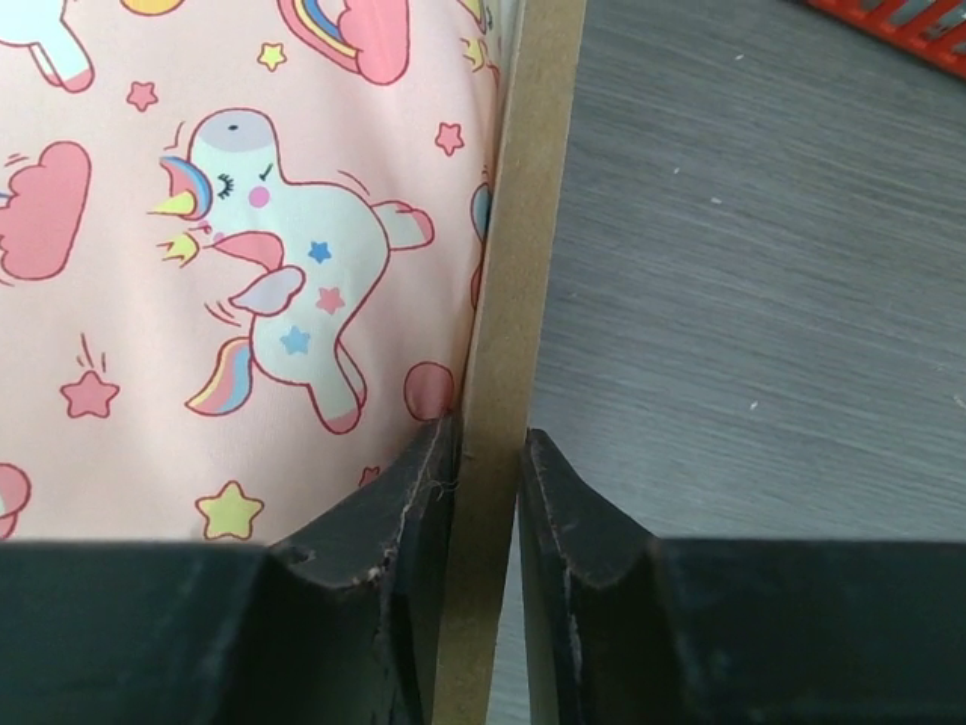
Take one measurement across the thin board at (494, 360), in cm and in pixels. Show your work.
True size ≈ 1.3 cm
Edges: (468, 356), (534, 366)
Size in pixels = √((534 − 468)² + (366 − 356)²) = 67 px
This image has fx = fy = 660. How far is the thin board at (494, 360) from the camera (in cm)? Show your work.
Distance from the camera = focal length × true size / size in pixels = 660 × 1.3 / 67 = 12.8 cm
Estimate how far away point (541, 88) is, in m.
0.128
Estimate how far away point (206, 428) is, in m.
0.126
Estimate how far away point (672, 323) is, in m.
0.284
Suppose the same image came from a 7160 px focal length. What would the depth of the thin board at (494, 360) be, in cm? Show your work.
Distance from the camera = focal length × true size / size in pixels = 7160 × 1.3 / 67 = 138.9 cm
